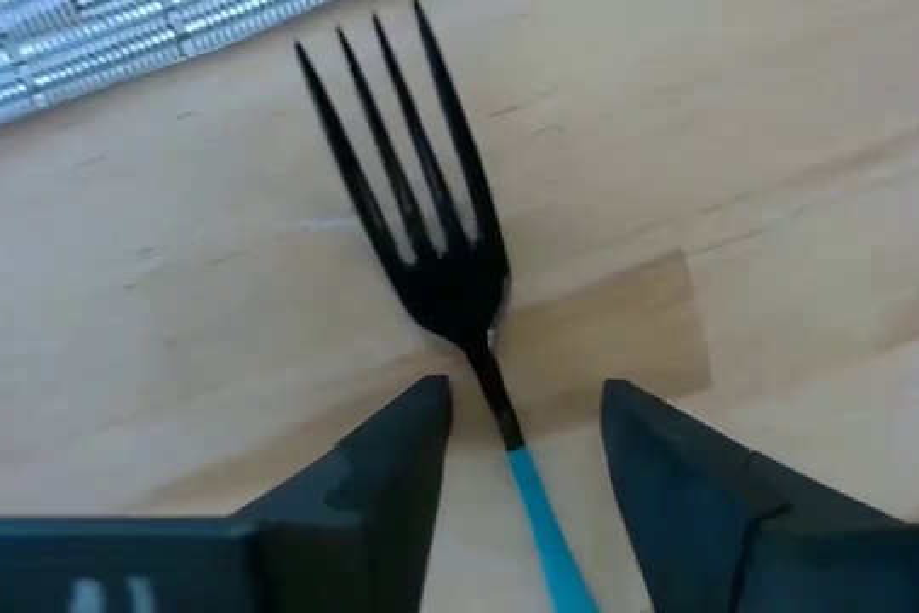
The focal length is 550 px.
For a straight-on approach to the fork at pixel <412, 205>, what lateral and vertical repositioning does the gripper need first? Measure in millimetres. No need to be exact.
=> 23 mm to the left, then 39 mm up
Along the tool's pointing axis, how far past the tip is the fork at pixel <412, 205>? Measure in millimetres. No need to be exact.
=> 7 mm
